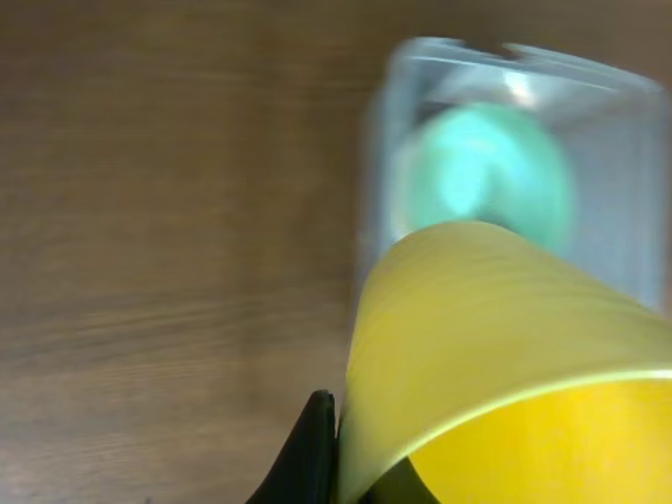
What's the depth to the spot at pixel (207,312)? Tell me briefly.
324 millimeters from the camera.
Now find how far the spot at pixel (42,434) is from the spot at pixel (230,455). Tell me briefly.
About 123 millimeters, straight-line.
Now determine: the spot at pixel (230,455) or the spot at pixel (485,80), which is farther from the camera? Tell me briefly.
Probably the spot at pixel (230,455).
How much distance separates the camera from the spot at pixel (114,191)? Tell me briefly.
About 308 millimeters.
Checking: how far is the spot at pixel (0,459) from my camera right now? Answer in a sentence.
It's 296 millimeters away.
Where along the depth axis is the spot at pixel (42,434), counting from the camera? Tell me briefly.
Roughly 301 millimeters.
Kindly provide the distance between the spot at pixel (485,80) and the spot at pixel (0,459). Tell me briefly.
Roughly 395 millimeters in a straight line.
